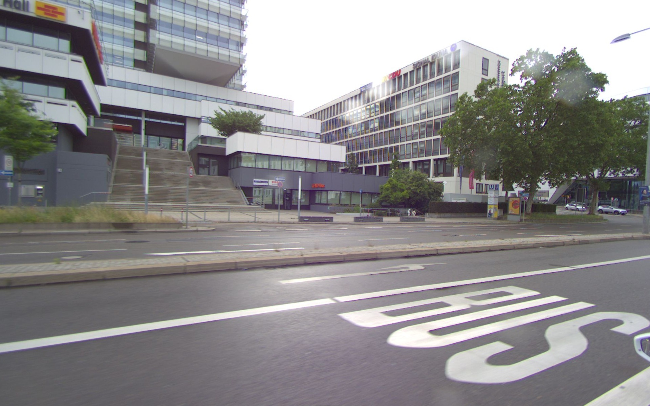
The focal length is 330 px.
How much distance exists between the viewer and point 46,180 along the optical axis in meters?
31.5

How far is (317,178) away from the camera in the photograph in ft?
149

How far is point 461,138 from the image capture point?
120 feet

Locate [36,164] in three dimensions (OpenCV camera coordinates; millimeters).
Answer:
(-27161, -3673, 31074)

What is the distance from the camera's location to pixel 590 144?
35.3 metres

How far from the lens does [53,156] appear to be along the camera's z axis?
31.7 metres

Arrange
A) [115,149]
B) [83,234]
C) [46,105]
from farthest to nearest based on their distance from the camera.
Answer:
1. [115,149]
2. [46,105]
3. [83,234]

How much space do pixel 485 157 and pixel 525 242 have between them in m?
25.1

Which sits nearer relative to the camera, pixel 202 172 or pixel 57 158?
pixel 57 158

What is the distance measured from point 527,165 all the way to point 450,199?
336 inches

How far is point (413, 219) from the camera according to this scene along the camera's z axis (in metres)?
30.4

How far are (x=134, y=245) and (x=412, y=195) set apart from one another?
39.2 metres

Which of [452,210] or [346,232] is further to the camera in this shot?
[452,210]

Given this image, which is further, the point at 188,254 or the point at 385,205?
the point at 385,205

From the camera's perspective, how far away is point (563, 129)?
3251cm

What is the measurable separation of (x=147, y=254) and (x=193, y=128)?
56.9 meters

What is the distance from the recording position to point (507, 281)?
6975 mm

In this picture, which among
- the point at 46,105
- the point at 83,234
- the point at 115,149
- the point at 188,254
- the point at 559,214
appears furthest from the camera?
the point at 115,149

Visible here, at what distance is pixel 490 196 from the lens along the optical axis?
3724 cm

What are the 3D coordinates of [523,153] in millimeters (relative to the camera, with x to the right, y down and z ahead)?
(19416, -4930, 33059)

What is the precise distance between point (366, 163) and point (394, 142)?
1059cm

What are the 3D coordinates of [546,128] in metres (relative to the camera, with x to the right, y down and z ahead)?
(21.74, -7.33, 33.13)

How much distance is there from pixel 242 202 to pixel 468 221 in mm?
24678
